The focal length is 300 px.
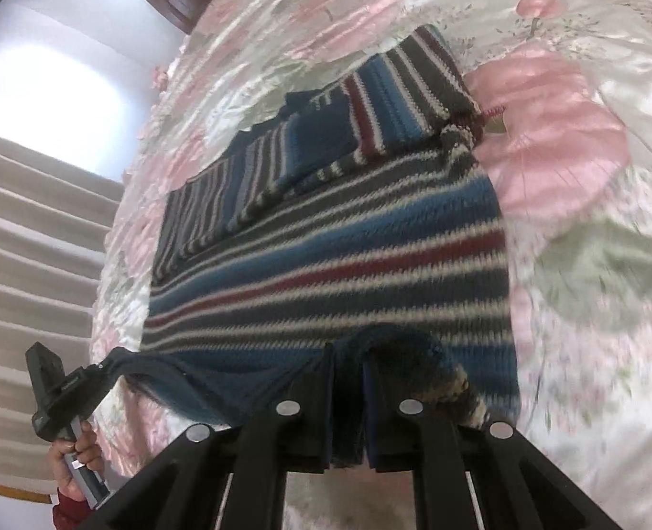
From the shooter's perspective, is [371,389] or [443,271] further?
[443,271]

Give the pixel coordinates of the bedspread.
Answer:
[610, 261]

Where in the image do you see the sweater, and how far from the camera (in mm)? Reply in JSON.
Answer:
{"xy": [338, 247], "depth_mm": 238}

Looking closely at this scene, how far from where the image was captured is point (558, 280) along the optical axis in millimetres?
128

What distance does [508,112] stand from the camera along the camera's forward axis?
0.174 m

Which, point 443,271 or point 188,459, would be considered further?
point 443,271

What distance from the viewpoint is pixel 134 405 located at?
15.91 inches

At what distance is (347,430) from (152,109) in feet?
4.754

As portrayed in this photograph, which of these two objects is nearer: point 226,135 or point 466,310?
point 466,310

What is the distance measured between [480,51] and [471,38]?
3.3 centimetres

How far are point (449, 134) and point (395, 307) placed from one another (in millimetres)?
135

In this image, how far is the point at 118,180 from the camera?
1215mm

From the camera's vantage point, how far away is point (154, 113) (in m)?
0.943

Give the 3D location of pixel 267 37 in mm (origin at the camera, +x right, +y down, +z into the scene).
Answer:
(-158, -569, 565)

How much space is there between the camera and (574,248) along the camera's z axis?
124mm

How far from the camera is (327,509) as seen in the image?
0.568ft

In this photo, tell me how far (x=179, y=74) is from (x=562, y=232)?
4.294 feet

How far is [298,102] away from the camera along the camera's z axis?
1.221 feet

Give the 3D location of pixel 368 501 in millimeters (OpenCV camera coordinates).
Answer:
(27, 166, 156)
